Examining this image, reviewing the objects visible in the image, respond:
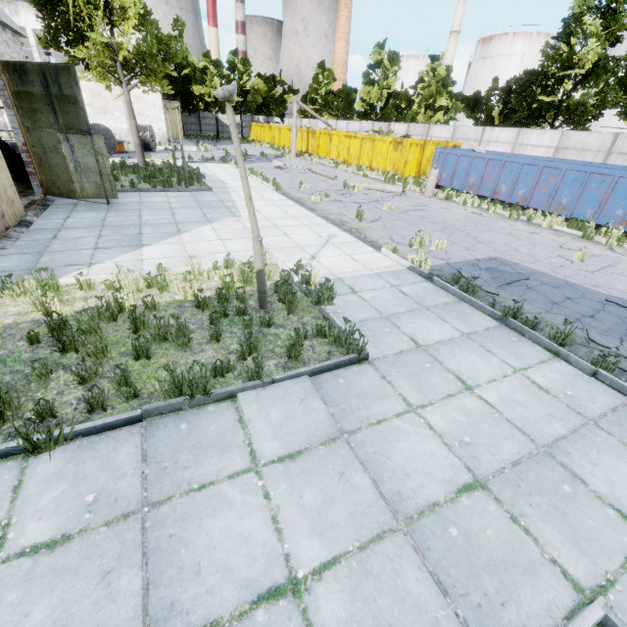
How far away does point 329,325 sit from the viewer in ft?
16.2

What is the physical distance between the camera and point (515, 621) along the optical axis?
2246 mm

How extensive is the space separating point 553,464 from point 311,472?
8.56 feet

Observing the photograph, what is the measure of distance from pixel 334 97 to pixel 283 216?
4224cm

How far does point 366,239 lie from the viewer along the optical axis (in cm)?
981

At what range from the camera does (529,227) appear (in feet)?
41.6

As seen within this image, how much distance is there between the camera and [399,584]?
2.38m

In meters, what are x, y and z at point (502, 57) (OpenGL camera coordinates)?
(29.95, 40.68, -49.78)

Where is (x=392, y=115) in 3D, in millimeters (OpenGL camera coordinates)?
(9559, 24047, -38000)

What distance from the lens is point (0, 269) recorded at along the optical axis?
6.36 meters

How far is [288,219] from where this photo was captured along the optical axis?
11.2 m

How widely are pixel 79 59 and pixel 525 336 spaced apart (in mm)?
20558

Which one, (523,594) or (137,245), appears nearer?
(523,594)

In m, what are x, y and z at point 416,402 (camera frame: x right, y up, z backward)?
(1.32, -1.14, -4.02)

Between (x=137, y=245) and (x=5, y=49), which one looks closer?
(x=137, y=245)

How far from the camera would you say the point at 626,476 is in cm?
330

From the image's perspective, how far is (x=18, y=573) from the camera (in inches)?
89.9

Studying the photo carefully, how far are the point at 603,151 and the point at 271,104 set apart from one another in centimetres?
5120

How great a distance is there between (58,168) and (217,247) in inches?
286

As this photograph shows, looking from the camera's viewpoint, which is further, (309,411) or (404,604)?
(309,411)

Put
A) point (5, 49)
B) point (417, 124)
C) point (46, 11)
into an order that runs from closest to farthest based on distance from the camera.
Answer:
point (5, 49) < point (46, 11) < point (417, 124)

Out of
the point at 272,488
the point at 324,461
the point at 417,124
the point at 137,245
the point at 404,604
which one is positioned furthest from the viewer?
the point at 417,124

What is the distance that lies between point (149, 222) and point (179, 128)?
6571 millimetres
